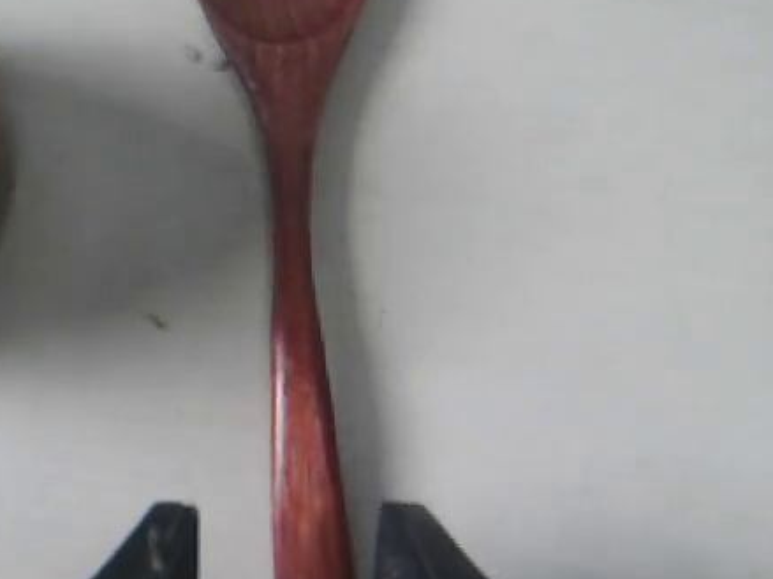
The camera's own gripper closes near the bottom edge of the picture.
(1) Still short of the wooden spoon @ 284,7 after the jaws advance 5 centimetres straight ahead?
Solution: yes
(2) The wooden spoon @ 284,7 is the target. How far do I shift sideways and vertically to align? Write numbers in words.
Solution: left by zero centimetres, up by seven centimetres
